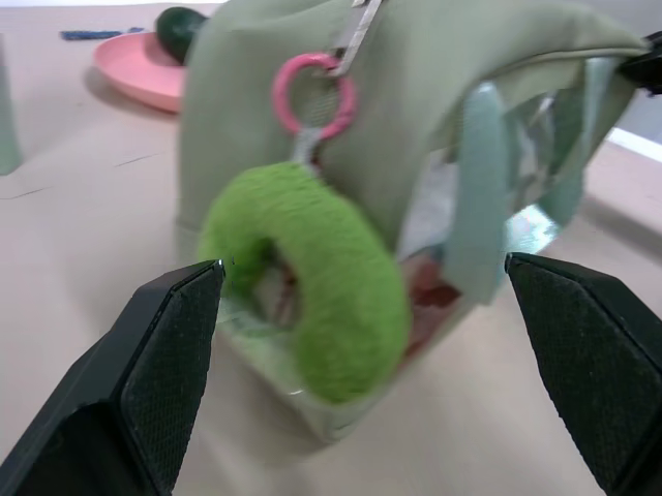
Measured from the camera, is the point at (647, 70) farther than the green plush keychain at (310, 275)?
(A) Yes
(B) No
A
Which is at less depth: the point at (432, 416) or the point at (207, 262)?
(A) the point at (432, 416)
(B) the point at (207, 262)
B
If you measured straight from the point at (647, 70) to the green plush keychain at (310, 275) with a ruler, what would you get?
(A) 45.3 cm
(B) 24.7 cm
B
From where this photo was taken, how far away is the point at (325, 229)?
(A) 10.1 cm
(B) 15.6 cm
A
